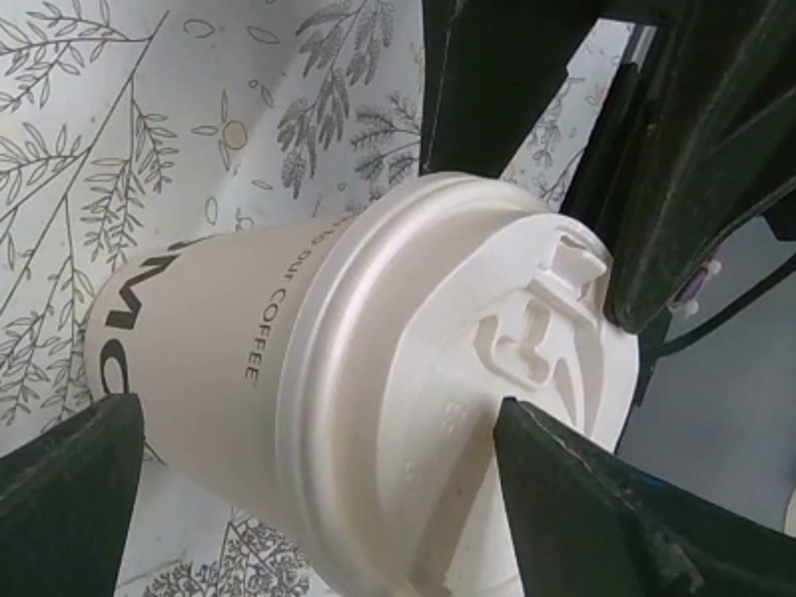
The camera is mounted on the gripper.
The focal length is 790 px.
> I'm aiming for the white lid at [453, 304]: left or right from here?
right
